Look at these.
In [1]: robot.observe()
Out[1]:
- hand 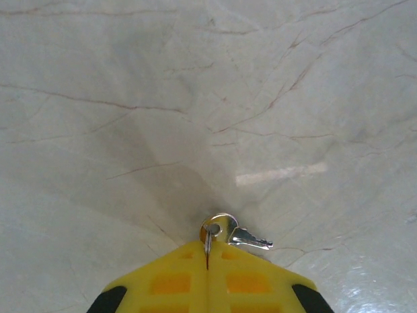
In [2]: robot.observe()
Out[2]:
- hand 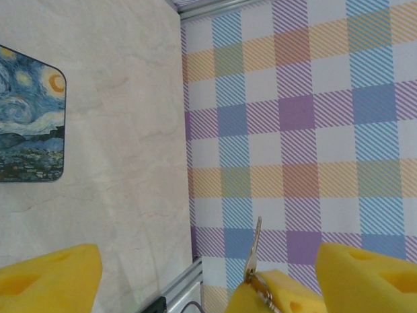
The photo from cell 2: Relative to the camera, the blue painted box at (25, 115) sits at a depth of 0.259 metres.
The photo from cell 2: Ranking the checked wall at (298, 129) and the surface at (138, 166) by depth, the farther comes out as the checked wall at (298, 129).
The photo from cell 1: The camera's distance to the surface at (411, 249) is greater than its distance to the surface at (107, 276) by 0.021 metres.
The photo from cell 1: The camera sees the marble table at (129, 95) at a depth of 0.076 metres.
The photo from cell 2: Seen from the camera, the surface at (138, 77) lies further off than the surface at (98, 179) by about 0.119 metres.
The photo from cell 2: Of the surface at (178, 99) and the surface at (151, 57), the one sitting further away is the surface at (178, 99).
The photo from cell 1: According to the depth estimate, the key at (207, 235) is 0.092 metres from the camera.
